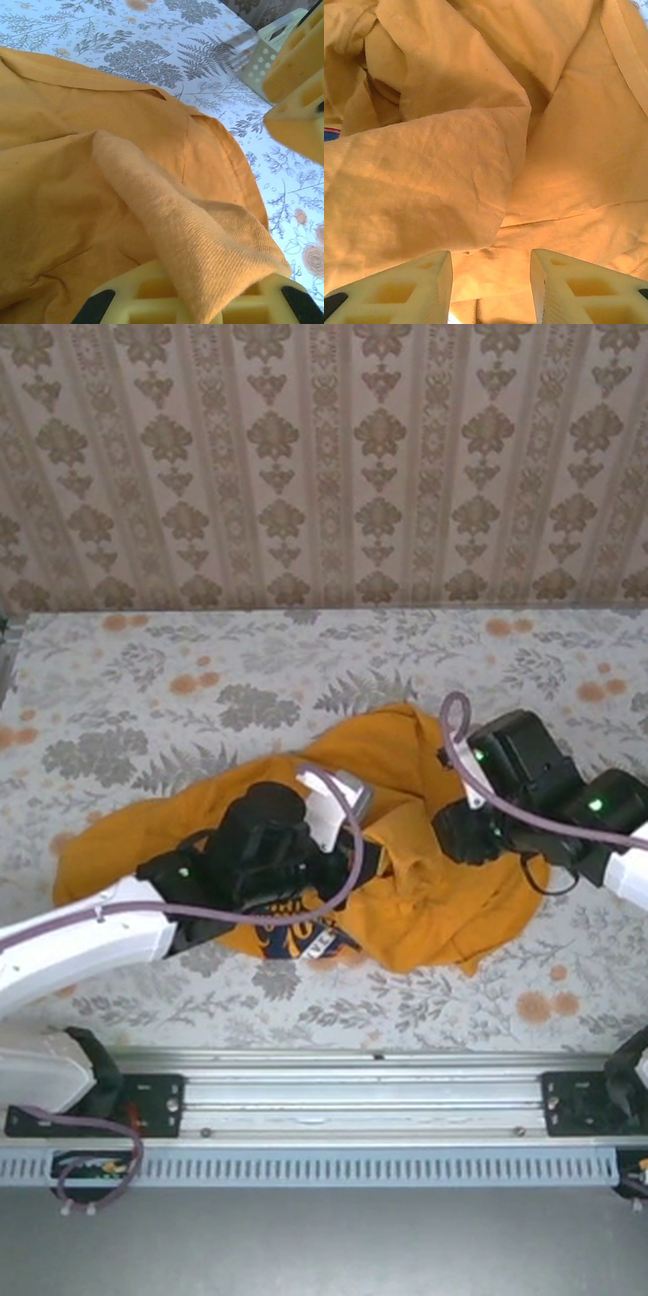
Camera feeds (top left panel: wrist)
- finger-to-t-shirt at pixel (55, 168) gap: 18.1cm
